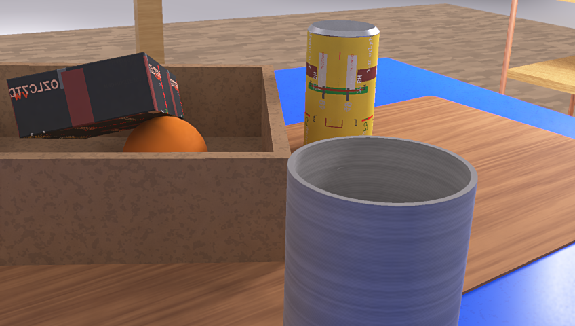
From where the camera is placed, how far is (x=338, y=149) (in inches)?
14.46

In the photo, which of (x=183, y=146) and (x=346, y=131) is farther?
(x=346, y=131)

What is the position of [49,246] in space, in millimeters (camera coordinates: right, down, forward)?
(-156, 54, 441)

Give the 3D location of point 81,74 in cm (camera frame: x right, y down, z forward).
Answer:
(-13.9, -6.0, 45.5)

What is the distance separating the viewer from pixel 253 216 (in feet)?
1.454

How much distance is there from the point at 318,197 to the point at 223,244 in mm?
165

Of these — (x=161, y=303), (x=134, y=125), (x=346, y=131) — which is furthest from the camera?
(x=346, y=131)

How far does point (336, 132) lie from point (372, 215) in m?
0.336

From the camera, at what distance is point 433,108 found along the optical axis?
80.6cm

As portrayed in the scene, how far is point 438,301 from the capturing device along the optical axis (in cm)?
31.3

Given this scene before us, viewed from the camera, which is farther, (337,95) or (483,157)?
(483,157)

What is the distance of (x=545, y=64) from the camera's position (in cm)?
158.7

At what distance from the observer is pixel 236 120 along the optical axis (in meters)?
0.678

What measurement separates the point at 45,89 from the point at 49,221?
89mm

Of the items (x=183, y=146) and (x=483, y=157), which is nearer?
(x=183, y=146)

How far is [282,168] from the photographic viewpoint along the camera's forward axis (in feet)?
1.417

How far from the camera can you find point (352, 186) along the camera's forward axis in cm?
37.9

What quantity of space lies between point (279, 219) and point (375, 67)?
230 millimetres

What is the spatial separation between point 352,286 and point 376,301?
0.042 feet

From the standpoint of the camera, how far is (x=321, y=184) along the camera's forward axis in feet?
1.210

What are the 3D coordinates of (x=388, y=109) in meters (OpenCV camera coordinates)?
(0.120, -0.063, 0.797)

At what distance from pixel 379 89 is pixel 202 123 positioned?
0.300 meters

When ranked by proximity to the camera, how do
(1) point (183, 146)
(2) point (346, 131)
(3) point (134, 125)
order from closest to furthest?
1. (1) point (183, 146)
2. (3) point (134, 125)
3. (2) point (346, 131)
